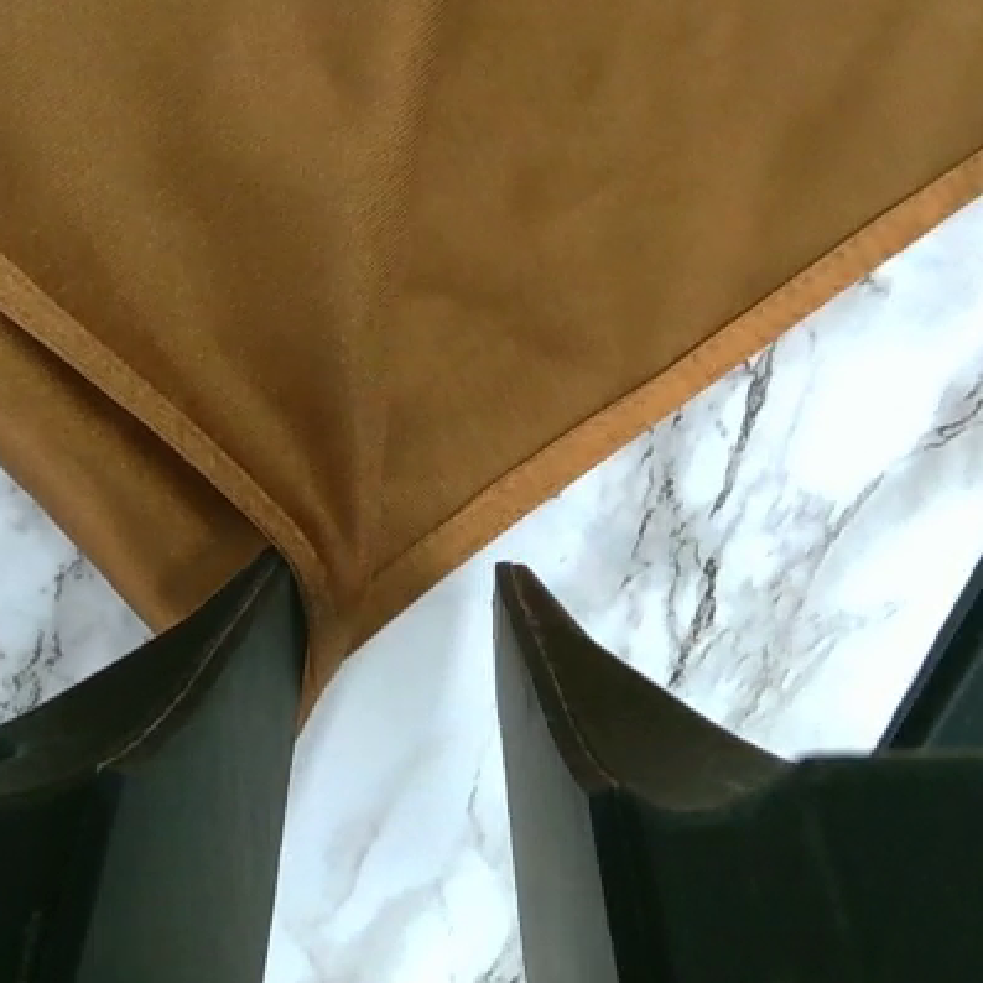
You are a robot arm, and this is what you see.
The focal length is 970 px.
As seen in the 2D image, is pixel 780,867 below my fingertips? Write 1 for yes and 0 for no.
1

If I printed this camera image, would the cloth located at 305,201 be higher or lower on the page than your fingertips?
higher

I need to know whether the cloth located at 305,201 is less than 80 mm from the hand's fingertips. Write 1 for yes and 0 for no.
1

